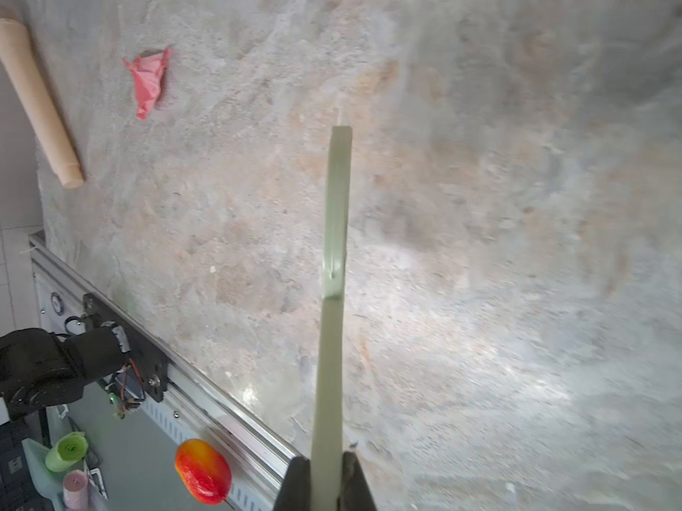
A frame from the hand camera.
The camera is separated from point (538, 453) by 234 mm.
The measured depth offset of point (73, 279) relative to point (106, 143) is 121 mm.
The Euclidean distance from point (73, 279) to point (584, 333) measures 663 mm.
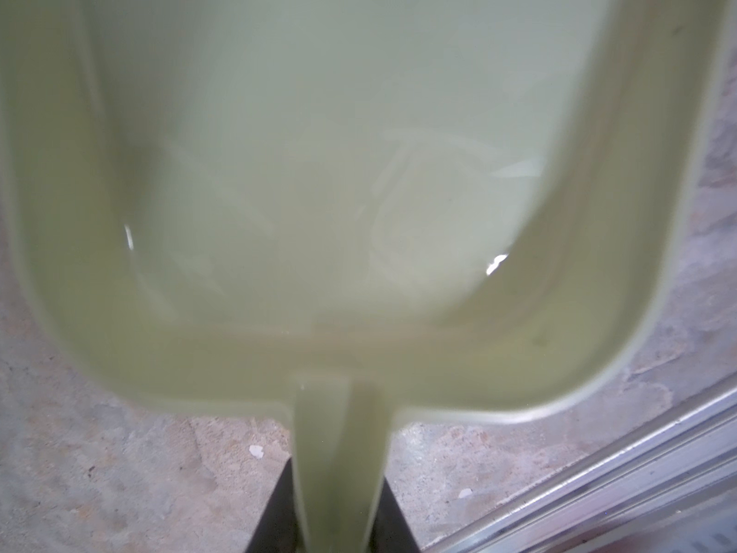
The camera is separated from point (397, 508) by 74 mm.
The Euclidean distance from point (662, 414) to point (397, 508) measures 146 mm.
